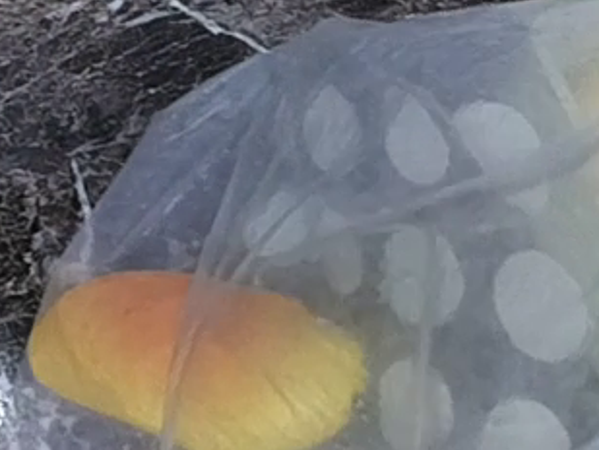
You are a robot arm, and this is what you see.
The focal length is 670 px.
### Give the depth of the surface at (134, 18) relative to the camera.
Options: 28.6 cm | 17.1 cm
28.6 cm

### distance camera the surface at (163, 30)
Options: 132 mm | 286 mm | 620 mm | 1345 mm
286 mm

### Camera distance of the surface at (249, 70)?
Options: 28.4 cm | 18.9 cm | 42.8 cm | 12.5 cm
28.4 cm

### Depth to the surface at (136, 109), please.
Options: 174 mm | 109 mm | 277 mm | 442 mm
277 mm

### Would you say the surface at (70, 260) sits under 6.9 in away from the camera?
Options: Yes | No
No

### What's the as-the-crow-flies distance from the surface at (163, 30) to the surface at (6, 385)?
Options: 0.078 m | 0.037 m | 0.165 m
0.165 m

